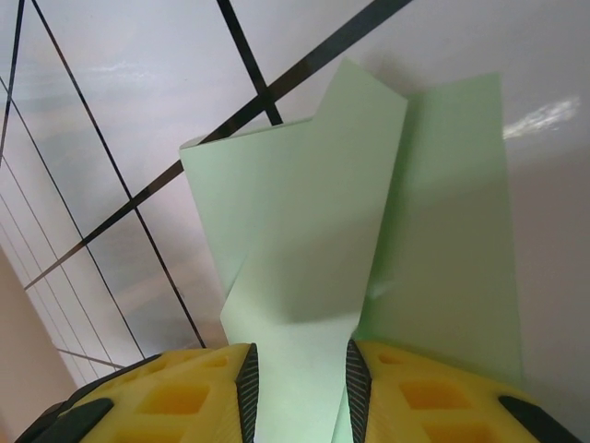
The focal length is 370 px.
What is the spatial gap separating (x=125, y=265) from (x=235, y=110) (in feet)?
0.450

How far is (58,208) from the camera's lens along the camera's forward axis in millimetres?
243

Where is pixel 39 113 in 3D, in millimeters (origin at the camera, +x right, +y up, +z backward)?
(-141, 61, -199)

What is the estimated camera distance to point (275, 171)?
94 millimetres

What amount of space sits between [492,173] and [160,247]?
0.442 ft

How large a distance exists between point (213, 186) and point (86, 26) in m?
0.079

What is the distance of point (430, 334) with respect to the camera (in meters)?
0.081

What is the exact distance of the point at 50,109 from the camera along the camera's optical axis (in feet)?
0.607

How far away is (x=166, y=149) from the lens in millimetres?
125

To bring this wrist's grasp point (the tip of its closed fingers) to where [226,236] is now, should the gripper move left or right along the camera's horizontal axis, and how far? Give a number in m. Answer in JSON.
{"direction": "left", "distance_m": 0.025}

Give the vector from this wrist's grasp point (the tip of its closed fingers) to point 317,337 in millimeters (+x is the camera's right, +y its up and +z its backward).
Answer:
(5, 1, -14)

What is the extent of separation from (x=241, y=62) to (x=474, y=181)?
0.059 meters

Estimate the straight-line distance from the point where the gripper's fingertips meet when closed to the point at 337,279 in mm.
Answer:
23

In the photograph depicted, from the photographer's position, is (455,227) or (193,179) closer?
(455,227)

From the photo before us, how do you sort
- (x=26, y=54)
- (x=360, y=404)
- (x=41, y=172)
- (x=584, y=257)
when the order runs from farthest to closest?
1. (x=41, y=172)
2. (x=26, y=54)
3. (x=360, y=404)
4. (x=584, y=257)

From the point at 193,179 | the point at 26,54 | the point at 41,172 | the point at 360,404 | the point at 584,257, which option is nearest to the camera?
the point at 584,257

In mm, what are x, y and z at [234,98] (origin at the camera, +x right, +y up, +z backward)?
(-15, 33, -94)

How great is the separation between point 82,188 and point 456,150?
19.7 cm

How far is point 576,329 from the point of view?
6.1cm

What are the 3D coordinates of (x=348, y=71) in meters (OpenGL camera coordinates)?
(0.010, 0.030, -0.070)

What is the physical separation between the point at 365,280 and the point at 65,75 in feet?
0.515

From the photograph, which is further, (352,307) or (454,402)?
(352,307)

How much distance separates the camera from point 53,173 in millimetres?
223

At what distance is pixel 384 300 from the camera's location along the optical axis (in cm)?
8.6

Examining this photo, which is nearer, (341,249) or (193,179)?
(341,249)

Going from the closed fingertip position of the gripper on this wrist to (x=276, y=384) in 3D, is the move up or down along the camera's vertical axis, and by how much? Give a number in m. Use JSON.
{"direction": "down", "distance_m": 0.025}

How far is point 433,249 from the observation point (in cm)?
7.2
